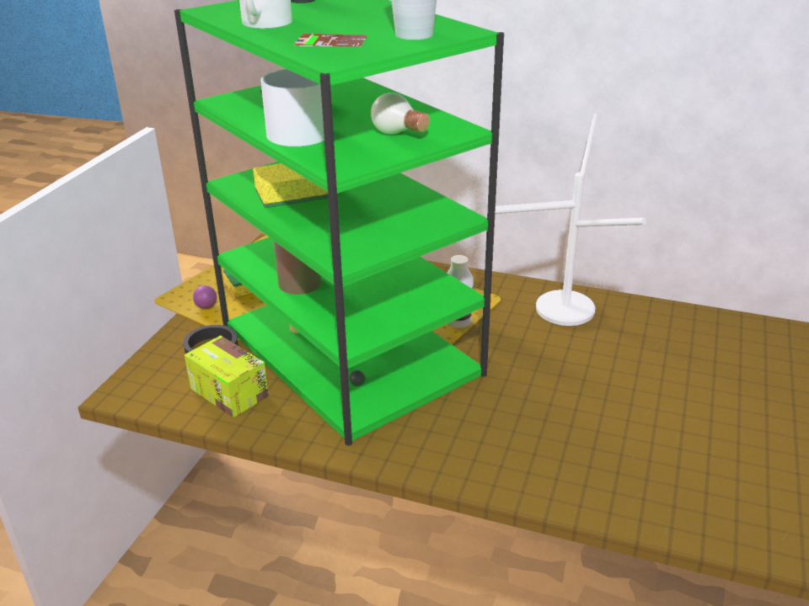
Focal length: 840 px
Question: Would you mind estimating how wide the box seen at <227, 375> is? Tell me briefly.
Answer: Somewhere near 0.1 m.

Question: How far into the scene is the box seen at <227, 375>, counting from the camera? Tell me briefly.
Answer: Depth: 1.3 m.

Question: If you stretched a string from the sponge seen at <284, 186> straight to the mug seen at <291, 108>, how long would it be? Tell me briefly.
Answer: roughly 0.2 m

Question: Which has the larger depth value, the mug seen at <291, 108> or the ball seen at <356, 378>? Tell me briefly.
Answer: It's the ball.

